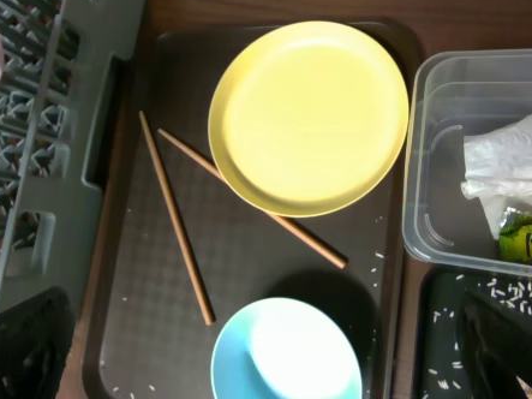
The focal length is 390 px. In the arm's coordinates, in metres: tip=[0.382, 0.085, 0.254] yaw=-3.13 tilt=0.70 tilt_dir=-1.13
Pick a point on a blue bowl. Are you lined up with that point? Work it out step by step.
Blue bowl: pixel (282, 355)
Going straight down, the gripper lands at: (360, 278)
Gap right in the image ≈ -0.068 m
Gap up in the image ≈ -0.066 m
Image right, in the arm's axes = (cos(yaw), sin(yaw)) = (cos(-3.13), sin(-3.13)) = (-1.000, -0.012)
Image up, in the arm's axes = (-sin(yaw), cos(yaw)) = (0.012, -1.000)
Move = gap right × image right + gap up × image up = -0.068 × (-1.000, -0.012) + (-0.066) × (0.012, -1.000) = (0.067, 0.067) m
Goal = tip + move = (0.382, 0.085) + (0.067, 0.067) = (0.449, 0.152) m
Distance to move = √(0.067² + 0.067²) = 0.095 m
Lined up (within 0.02 m)? 0.095 ≥ 0.02, so no
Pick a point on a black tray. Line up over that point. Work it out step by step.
Black tray: pixel (149, 338)
Going straight down, the gripper lands at: (360, 278)
Gap right in the image ≈ -0.208 m
Gap up in the image ≈ -0.064 m
Image right, in the arm's axes = (cos(yaw), sin(yaw)) = (cos(-3.13), sin(-3.13)) = (-1.000, -0.012)
Image up, in the arm's axes = (-sin(yaw), cos(yaw)) = (0.012, -1.000)
Move = gap right × image right + gap up × image up = -0.208 × (-1.000, -0.012) + (-0.064) × (0.012, -1.000) = (0.207, 0.066) m
Goal = tip + move = (0.382, 0.085) + (0.207, 0.066) = (0.589, 0.151) m
Distance to move = √(0.207² + 0.066²) = 0.217 m
Lined up before the move (within 0.02 m)? 0.217 ≥ 0.02, so no
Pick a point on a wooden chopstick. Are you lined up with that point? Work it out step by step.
Wooden chopstick: pixel (197, 283)
Going straight down, the gripper lands at: (360, 278)
Gap right in the image ≈ -0.153 m
Gap up in the image ≈ -0.007 m
Image right, in the arm's axes = (cos(yaw), sin(yaw)) = (cos(-3.13), sin(-3.13)) = (-1.000, -0.012)
Image up, in the arm's axes = (-sin(yaw), cos(yaw)) = (0.012, -1.000)
Move = gap right × image right + gap up × image up = -0.153 × (-1.000, -0.012) + (-0.007) × (0.012, -1.000) = (0.153, 0.009) m
Goal = tip + move = (0.382, 0.085) + (0.153, 0.009) = (0.535, 0.094) m
Distance to move = √(0.153² + 0.009²) = 0.153 m
Lined up (within 0.02 m)? 0.153 ≥ 0.02, so no
